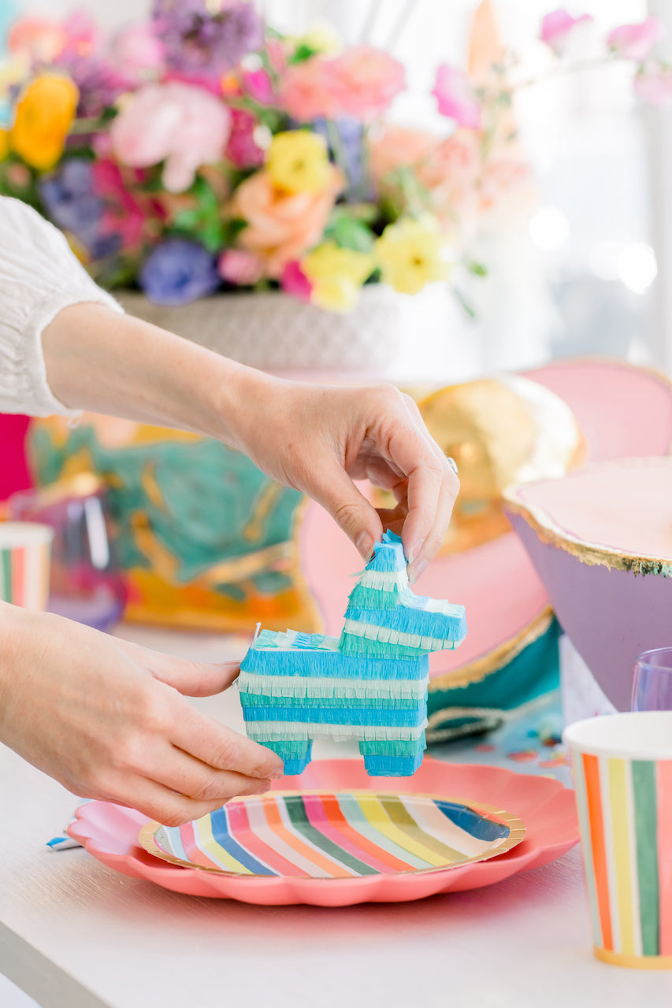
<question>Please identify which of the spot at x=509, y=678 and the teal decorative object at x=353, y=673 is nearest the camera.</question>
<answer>teal decorative object at x=353, y=673</answer>
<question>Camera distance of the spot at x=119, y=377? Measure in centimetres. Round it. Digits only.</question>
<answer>101</answer>
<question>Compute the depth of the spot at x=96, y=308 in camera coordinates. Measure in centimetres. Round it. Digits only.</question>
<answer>104</answer>
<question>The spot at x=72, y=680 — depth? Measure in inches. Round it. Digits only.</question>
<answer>31</answer>
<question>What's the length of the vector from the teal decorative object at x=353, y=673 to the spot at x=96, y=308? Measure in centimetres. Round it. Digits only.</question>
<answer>34</answer>
